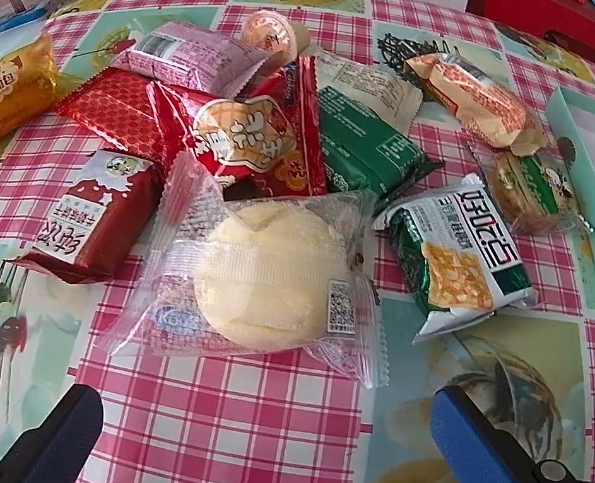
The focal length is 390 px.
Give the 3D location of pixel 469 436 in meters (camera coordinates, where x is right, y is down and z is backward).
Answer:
(0.045, 0.048, -0.082)

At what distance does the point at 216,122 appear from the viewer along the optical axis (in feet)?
0.502

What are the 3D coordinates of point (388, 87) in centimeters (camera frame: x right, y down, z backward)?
(5.8, -9.7, -22.6)

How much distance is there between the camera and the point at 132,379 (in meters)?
0.143

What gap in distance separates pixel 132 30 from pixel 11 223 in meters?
0.198

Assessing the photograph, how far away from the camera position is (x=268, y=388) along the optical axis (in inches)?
5.73

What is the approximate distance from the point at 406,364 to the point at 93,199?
158 mm

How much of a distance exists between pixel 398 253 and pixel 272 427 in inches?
3.69

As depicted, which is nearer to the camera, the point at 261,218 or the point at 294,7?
the point at 261,218

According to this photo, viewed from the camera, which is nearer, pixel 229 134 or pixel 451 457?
pixel 451 457

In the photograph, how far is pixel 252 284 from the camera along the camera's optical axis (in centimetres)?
12.6

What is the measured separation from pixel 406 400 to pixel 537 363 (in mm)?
72

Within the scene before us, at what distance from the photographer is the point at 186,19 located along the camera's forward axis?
0.283 meters

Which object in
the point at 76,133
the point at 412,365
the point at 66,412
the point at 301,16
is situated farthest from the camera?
the point at 301,16

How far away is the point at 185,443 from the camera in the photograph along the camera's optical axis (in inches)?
5.16

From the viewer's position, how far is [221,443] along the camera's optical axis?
0.434 ft

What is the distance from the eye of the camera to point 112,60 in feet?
0.856

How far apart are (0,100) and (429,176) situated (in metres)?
0.280

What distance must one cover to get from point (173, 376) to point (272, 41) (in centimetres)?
21.1

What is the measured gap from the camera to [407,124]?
23.1cm

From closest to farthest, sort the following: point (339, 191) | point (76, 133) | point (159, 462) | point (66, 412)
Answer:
point (66, 412) < point (159, 462) < point (339, 191) < point (76, 133)

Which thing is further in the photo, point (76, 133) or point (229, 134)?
point (76, 133)

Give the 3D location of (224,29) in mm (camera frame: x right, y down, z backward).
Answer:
(-55, -174, -279)
